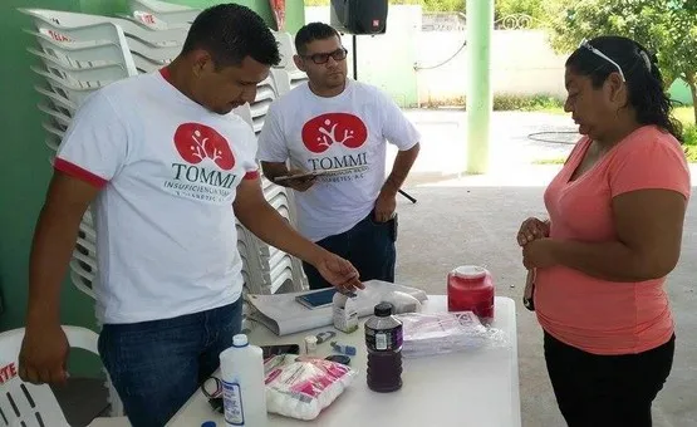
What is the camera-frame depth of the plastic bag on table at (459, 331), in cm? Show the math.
Edges: (403, 344), (504, 334)
Real size across the line of sight: about 25.9 cm
Size in the image = sqrt((504 - 403)^2 + (344 - 334)^2) = 101 px
Focal length: about 660 px
Depth = focal length * real size / size in the image = 660 * 25.9 / 101 = 169.2 cm
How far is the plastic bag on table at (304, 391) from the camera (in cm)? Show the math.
Edges: (264, 380), (352, 380)
Real size across the line of sight: about 19.1 cm
Size in the image = 352 - 264 = 88 px
Depth = focal length * real size / size in the image = 660 * 19.1 / 88 = 143.3 cm
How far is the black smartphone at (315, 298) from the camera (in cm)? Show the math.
Edges: (295, 299), (336, 290)
Real size across the line of sight: about 12.5 cm
Size in the image = sqrt((336 - 295)^2 + (299 - 290)^2) = 42 px
Depth = focal length * real size / size in the image = 660 * 12.5 / 42 = 196.4 cm
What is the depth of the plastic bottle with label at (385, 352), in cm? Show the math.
Edges: (383, 301), (383, 392)
Real size across the line of sight: about 20.2 cm
Size in the image = 392 - 301 = 91 px
Depth = focal length * real size / size in the image = 660 * 20.2 / 91 = 146.5 cm
